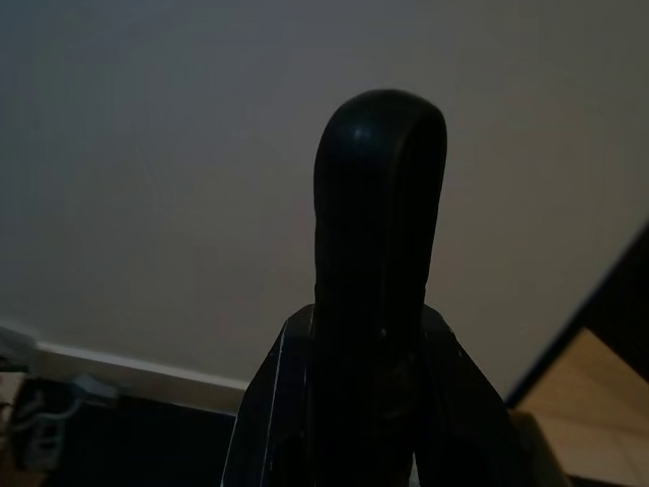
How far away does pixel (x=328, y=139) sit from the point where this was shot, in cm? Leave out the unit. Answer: 6.5
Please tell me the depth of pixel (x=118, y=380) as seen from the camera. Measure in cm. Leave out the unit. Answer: 74.8
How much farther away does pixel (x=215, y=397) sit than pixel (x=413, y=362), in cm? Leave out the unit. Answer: 68.7
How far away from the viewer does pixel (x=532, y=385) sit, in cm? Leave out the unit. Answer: 70.9
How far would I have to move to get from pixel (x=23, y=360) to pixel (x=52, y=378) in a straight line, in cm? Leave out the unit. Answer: 5.8
